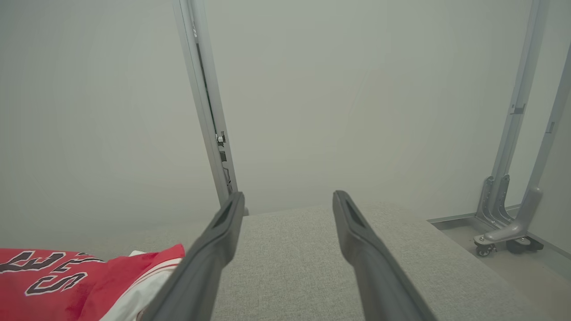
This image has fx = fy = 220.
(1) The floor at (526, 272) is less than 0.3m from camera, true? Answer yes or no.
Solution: No
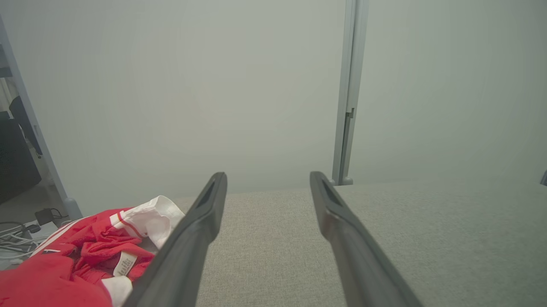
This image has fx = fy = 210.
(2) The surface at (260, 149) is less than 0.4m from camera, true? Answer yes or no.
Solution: No
